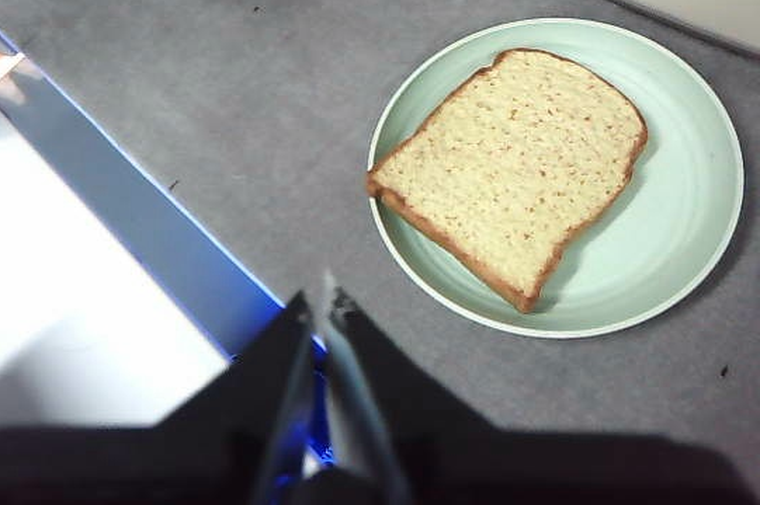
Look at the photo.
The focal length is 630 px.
what depth is the mint-green plate seen at <655, 244> at

The estimated depth of the mint-green plate seen at <655, 244> from the camera is 0.34 m.

I need the width of the bread seen at <530, 149>.

To fit around the bread seen at <530, 149>, the fingers should spread 0.11 m.

Give the depth of the bread seen at <530, 149> relative to the camera.

Measured from the camera, the bread seen at <530, 149> is 0.36 m away.

